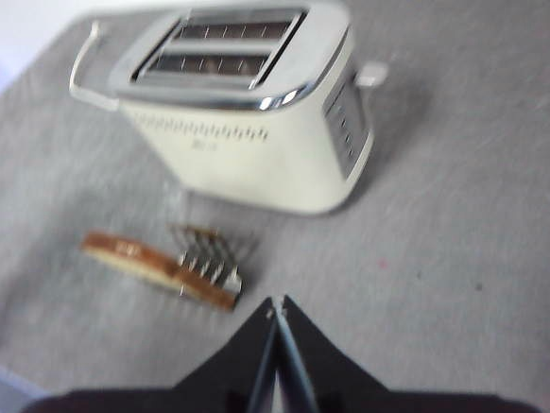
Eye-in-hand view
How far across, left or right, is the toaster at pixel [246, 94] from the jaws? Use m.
Just about 0.03 m to the left.
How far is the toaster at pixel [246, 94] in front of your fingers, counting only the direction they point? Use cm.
Something like 28 cm.
